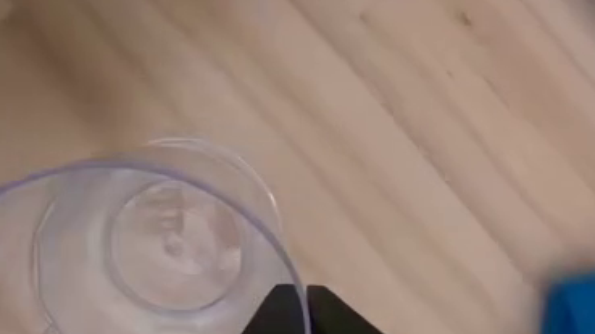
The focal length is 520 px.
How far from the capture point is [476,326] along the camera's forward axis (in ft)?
1.055

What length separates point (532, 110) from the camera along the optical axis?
0.326 m

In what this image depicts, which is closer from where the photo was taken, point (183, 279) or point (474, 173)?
point (183, 279)

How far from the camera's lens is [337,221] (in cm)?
32.3

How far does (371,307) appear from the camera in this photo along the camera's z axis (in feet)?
1.054

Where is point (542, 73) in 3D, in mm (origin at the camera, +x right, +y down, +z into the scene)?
(145, -55, 327)

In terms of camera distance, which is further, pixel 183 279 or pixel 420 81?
pixel 420 81

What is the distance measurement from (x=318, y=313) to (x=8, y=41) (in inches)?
12.60

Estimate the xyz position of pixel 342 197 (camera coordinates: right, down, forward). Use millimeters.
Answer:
(27, 19, 324)

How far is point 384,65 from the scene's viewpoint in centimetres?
32.6

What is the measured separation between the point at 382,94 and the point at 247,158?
0.298 ft

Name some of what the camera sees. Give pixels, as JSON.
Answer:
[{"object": "small clear glass cup", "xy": [112, 286]}]

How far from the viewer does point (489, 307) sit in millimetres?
322

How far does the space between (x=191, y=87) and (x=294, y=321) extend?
0.261 meters

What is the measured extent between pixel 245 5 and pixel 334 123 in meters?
0.090

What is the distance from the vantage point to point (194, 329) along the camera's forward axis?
0.553 feet

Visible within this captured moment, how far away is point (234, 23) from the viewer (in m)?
0.327
